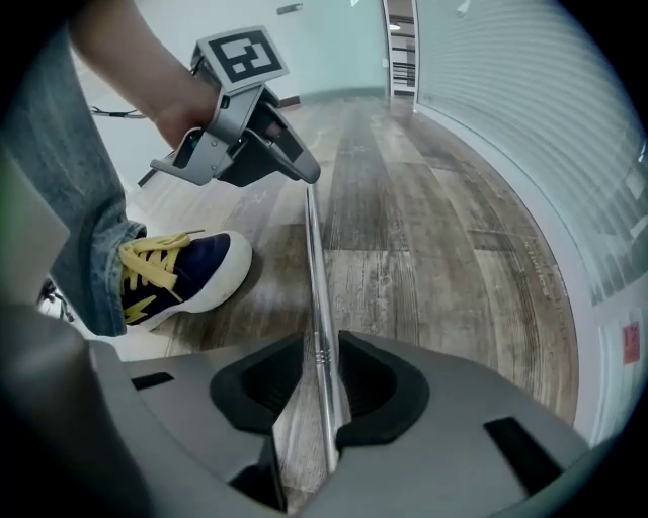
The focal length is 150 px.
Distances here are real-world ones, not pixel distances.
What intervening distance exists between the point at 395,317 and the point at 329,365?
3.06 inches

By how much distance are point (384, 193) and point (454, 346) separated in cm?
22.5

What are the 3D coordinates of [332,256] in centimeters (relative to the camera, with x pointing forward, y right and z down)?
(18.4, 1.2, 0.1)

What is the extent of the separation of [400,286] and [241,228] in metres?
0.26

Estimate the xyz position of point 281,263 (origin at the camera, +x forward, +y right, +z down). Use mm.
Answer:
(192, -52, 10)

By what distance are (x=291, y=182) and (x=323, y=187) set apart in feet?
0.26

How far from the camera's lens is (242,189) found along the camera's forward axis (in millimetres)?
325

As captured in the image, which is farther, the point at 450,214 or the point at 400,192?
the point at 400,192

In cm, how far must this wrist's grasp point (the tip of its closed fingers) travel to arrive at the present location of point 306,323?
4.5

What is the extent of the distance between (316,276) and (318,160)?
295 millimetres

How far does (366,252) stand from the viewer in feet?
0.59

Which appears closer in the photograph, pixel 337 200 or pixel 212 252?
pixel 212 252

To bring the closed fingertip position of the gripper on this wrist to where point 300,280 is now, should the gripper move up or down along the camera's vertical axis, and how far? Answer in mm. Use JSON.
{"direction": "up", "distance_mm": 24}

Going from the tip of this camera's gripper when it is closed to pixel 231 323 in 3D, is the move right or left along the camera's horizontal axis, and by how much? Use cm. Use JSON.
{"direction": "left", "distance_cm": 10.2}

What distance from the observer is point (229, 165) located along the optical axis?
5.23 inches

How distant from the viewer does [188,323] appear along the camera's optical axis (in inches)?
6.52

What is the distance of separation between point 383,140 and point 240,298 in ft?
1.62

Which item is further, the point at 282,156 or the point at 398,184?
the point at 398,184

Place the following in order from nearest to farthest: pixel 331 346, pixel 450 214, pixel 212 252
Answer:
pixel 331 346 → pixel 212 252 → pixel 450 214

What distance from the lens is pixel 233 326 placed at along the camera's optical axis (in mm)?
156

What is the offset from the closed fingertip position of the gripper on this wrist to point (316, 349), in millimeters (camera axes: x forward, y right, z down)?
(29, 1, 38)

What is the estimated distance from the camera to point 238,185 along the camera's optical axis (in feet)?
0.63

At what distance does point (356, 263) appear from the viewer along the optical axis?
6.82 inches

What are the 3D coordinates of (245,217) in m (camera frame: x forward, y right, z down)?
(0.262, -0.143, -0.072)

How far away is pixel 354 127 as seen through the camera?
438mm

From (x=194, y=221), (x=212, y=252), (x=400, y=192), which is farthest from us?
(x=194, y=221)

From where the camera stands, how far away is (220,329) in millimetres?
156
